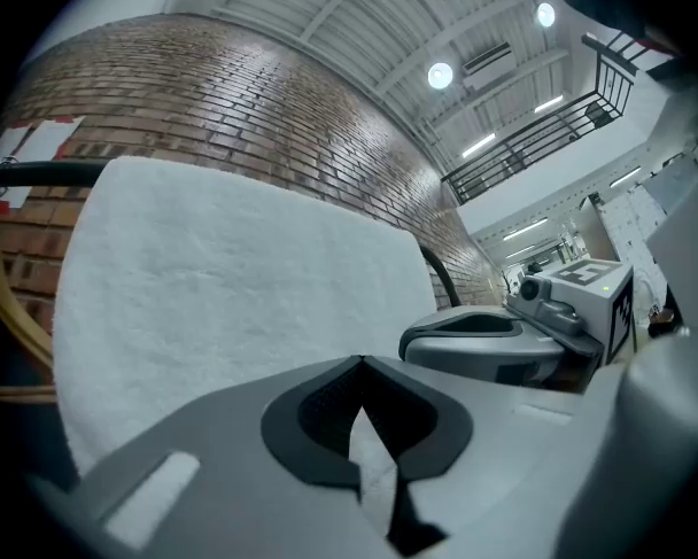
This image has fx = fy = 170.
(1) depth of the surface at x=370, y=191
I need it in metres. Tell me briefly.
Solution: The distance between the lens and the surface at x=370, y=191 is 0.729 metres.
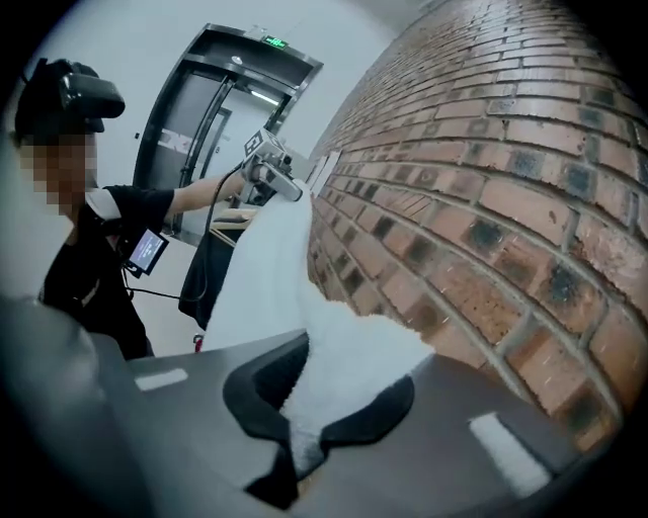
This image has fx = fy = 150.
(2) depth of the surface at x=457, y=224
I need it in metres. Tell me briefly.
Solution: The distance between the lens and the surface at x=457, y=224 is 0.159 metres.
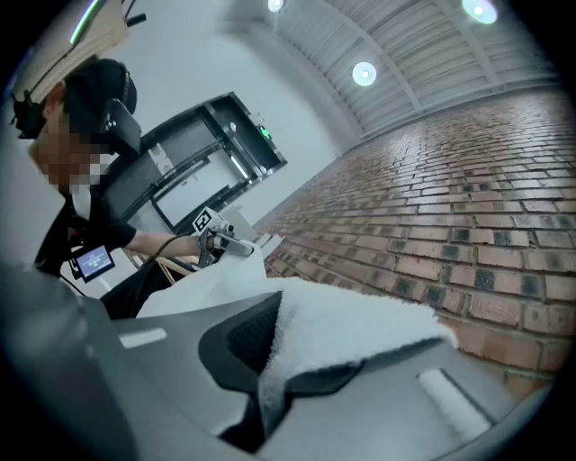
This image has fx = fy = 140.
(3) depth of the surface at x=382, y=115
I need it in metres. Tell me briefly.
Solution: The distance between the lens and the surface at x=382, y=115 is 2.124 metres.
